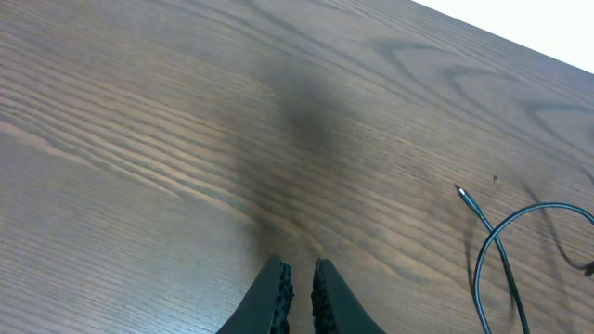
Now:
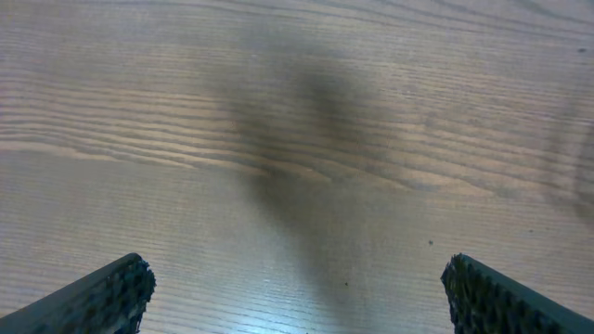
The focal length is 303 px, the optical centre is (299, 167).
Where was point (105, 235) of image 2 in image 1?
[51, 251]
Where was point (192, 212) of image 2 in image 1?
[163, 249]
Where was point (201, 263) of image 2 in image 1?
[158, 312]
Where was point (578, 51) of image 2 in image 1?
[573, 176]
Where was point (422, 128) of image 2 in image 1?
[423, 215]
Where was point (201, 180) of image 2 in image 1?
[184, 214]
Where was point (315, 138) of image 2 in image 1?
[316, 198]
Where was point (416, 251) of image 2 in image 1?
out of view
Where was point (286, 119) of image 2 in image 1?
[291, 170]
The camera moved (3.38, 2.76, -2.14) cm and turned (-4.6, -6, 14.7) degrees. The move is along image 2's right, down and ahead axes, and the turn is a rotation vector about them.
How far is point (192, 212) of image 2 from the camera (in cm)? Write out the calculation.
In image 1: (163, 249)
Lens distortion: small
Without the rotation = (163, 249) rotated by (4.6, 6, -14.7) degrees = (222, 247)
Disparity in y = 247 - 212 = 35 px
Pixels from centre = 247 - 167 = 80 px
Depth = (focal length * move down - pixels from centre * move ahead) / disparity = (303 * 2.76 - 80 * (-2.14)) / 35 = (836.28 - (-171.2)) / 35 = 1007.48 / 35 = 28.8 cm
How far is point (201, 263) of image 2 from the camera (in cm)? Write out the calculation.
In image 1: (158, 312)
Lens distortion: small
Without the rotation = (158, 312) rotated by (4.6, 6, -14.7) degrees = (234, 304)
Disparity in y = 304 - 263 = 41 px
Pixels from centre = 304 - 167 = 137 px
Depth = (focal length * move down - pixels from centre * move ahead) / disparity = (303 * 2.76 - 137 * (-2.14)) / 41 = (836.28 - (-293.18)) / 41 = 1129.46 / 41 = 27.5 cm
